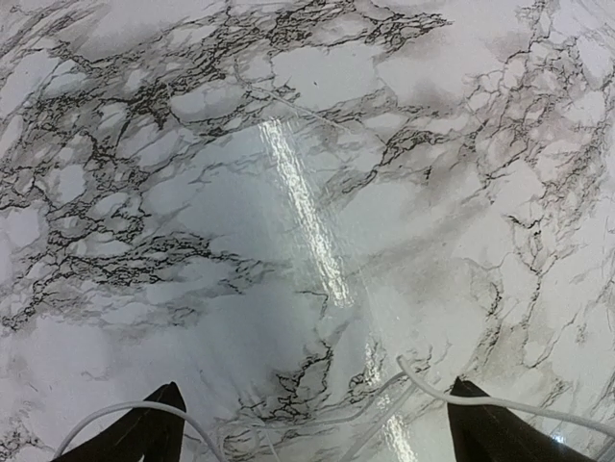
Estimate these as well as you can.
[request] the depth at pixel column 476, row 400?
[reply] 7.6 cm
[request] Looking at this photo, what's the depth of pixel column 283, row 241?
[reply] 15.5 cm
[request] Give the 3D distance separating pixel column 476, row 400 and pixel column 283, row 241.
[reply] 10.9 cm
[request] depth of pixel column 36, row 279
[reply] 14.0 cm
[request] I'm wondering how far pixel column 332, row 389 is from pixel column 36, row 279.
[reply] 18.0 cm
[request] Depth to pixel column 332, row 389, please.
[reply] 15.4 cm
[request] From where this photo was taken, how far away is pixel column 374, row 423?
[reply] 15.5 cm
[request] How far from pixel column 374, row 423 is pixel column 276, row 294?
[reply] 9.0 cm
